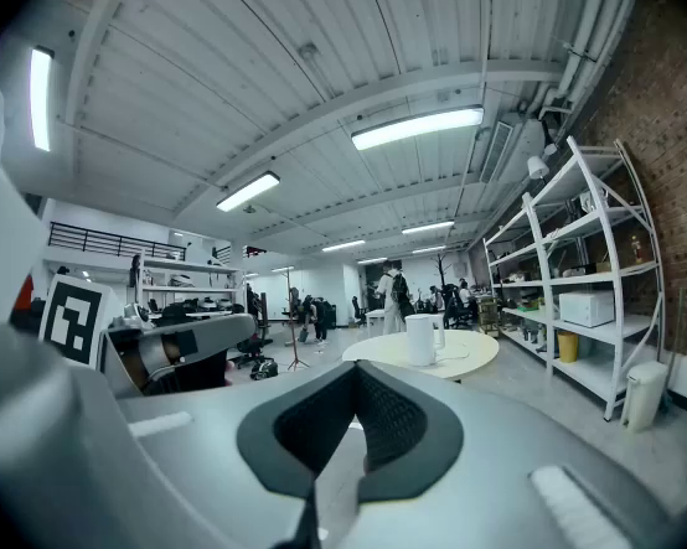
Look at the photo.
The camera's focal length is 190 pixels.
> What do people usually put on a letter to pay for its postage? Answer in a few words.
A postage stamp
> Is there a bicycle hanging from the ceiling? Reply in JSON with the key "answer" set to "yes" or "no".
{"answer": "no"}
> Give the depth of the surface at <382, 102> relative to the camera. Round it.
1.2 m.
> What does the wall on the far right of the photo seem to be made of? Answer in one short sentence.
It seems to be made of brick.
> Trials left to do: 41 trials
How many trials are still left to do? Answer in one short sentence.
There are 41 trials left to do.
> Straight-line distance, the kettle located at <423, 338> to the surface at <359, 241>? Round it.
4.1 m.
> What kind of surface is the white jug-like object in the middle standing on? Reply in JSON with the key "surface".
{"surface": "round table"}
